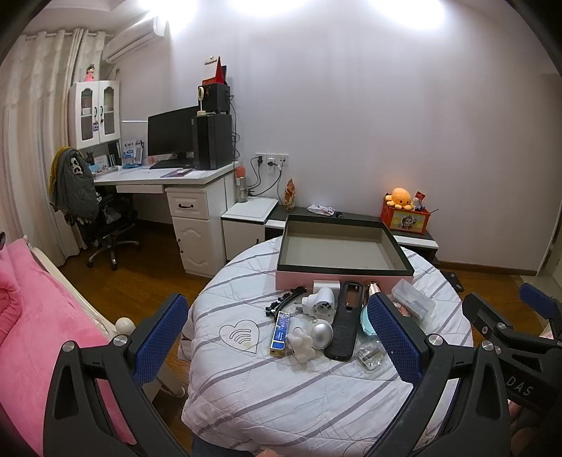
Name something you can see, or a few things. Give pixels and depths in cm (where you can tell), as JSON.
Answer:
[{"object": "monitor", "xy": [172, 135], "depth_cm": 144.6}, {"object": "round table", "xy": [281, 397], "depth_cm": 22.0}, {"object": "white plug", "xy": [321, 304], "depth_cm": 33.2}, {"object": "long black case", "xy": [346, 320], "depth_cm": 31.5}, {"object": "silver ball", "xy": [321, 330], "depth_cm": 28.0}, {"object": "pink bed", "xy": [31, 327]}]

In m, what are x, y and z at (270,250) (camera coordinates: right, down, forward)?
(-0.012, 0.048, 0.534)

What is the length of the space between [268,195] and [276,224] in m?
0.383

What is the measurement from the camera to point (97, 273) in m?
1.382

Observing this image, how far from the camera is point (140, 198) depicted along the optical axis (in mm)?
2023

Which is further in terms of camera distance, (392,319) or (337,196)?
(337,196)

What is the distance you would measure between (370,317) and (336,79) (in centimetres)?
156.2

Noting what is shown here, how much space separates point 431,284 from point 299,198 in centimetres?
129.3

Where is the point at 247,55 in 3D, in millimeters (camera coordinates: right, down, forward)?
(-213, -1308, 1201)

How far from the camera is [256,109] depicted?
1.393 meters

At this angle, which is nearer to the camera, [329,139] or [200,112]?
[200,112]

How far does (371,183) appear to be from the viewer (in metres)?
1.443

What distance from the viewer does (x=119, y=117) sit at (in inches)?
64.36

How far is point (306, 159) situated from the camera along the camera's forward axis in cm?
148.3

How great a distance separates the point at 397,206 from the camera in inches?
49.27

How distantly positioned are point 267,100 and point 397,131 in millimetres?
951

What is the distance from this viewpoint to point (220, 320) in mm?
336

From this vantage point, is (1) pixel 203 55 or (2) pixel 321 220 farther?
(1) pixel 203 55
